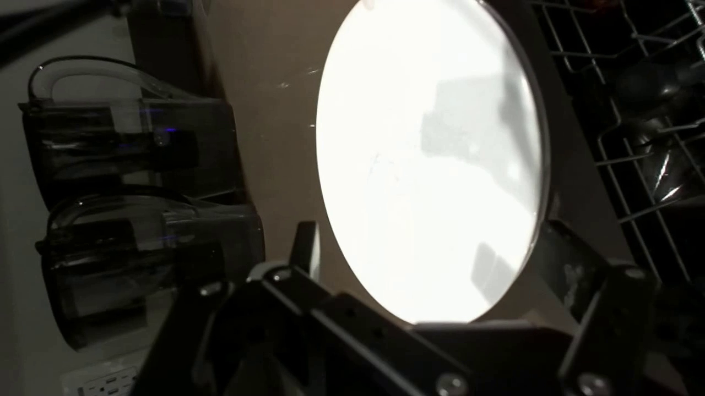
Which is at less depth: the spot at (134, 21) or the spot at (620, 290)?
[1] the spot at (620, 290) [2] the spot at (134, 21)
Answer: [1]
What's the camera depth reading for the spot at (597, 369)?
[1] 10 millimetres [2] 72 millimetres [3] 19 millimetres [4] 37 millimetres
Answer: [2]
Which is the more faraway one, the spot at (147, 347) or the spot at (326, 53)?
[1] the spot at (326, 53) [2] the spot at (147, 347)
Answer: [2]
Given 400 millimetres, is the spot at (3, 160) nearer the camera than that?
[1] No [2] Yes
Answer: [1]
So how far away from us is the spot at (424, 55) in this picture?
[1] 361 millimetres [2] 215 millimetres
Answer: [2]
